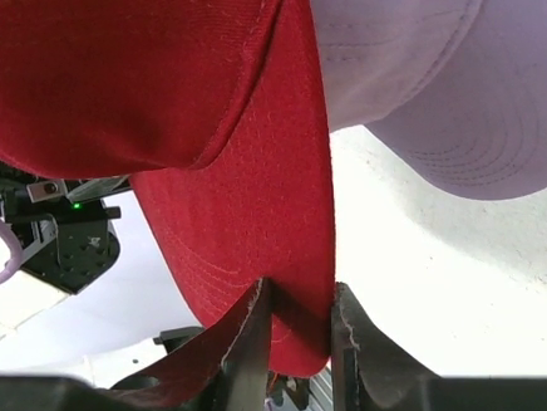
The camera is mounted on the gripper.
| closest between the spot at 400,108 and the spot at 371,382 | the spot at 371,382 |
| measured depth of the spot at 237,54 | 114mm |
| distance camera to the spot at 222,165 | 143mm |
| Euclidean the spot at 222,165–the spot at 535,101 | 96mm |
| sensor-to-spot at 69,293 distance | 416mm |
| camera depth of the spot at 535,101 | 144mm |
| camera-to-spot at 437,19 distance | 115mm |
